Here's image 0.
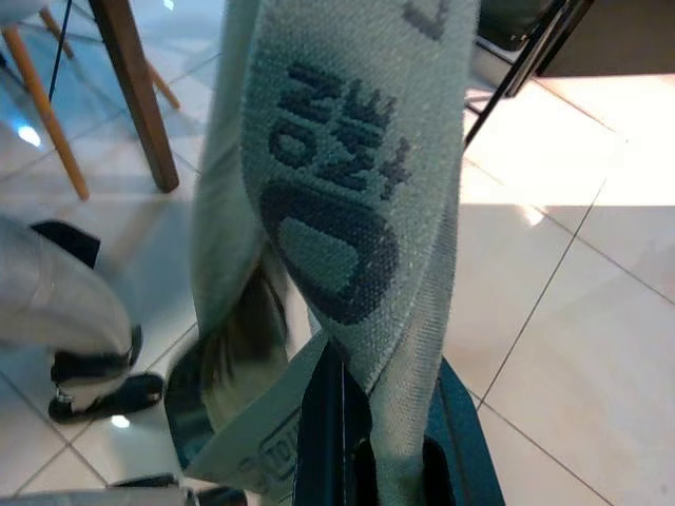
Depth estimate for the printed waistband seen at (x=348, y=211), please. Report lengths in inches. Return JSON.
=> {"answer_in": 2.4}
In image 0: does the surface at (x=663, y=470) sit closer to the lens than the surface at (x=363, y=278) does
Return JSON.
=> {"answer": false}
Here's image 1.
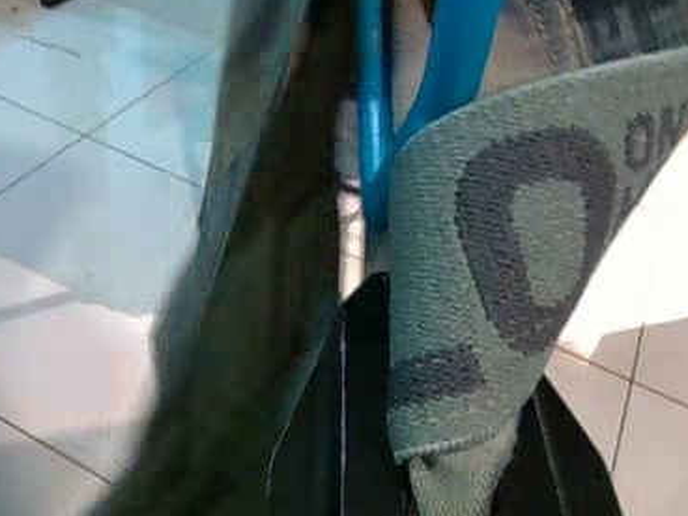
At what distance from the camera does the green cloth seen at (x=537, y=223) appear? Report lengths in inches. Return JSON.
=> {"answer_in": 2.6}
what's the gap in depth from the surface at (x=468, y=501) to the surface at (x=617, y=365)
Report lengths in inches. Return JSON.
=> {"answer_in": 42.8}
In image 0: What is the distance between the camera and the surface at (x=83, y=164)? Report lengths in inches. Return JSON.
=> {"answer_in": 37.4}
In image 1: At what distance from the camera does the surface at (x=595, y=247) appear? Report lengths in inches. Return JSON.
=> {"answer_in": 2.8}
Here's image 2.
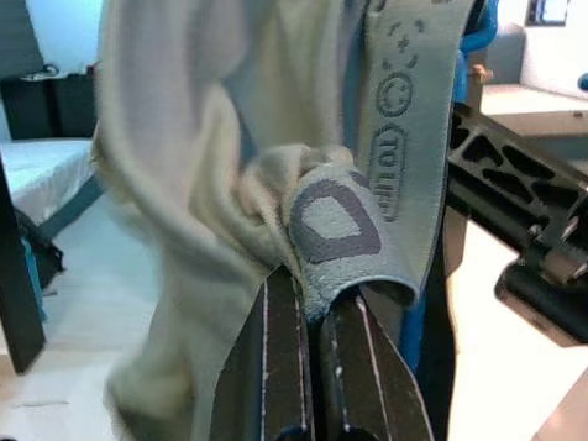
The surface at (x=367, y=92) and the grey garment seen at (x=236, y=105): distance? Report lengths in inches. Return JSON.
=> {"answer_in": 1.6}
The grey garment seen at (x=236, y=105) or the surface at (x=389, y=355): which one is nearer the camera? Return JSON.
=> {"answer": "surface at (x=389, y=355)"}
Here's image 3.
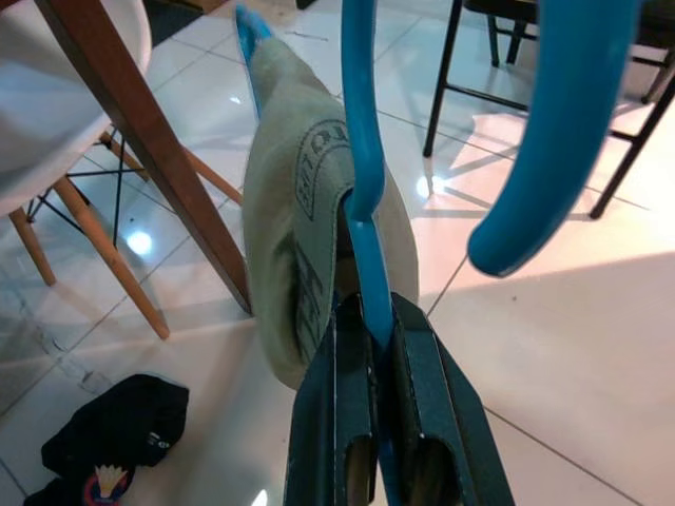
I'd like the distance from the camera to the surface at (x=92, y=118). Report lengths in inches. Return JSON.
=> {"answer_in": 22.9}
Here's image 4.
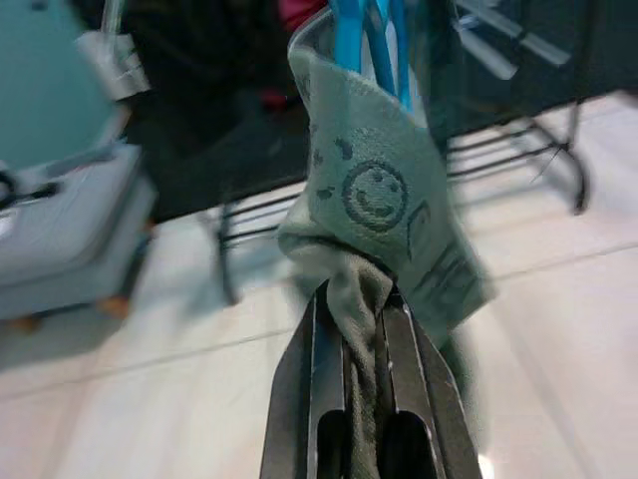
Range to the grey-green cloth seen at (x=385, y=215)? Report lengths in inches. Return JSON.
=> {"answer_in": 3.4}
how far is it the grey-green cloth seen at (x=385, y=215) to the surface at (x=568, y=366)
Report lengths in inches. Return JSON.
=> {"answer_in": 35.4}
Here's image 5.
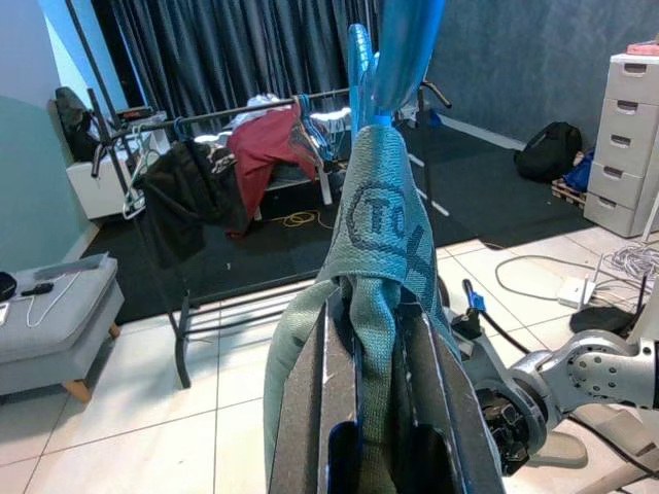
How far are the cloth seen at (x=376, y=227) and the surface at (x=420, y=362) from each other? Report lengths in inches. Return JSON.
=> {"answer_in": 1.2}
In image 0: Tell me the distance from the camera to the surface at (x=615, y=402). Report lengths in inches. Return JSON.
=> {"answer_in": 34.3}
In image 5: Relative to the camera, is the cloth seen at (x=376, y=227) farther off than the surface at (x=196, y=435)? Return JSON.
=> {"answer": false}
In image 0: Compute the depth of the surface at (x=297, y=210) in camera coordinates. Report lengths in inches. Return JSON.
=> {"answer_in": 2.5}
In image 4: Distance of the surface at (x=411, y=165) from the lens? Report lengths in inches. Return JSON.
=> {"answer_in": 3.4}
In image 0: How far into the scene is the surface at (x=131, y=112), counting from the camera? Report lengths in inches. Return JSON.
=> {"answer_in": 31.0}
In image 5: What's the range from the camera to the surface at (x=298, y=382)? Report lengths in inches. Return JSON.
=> {"answer_in": 2.9}
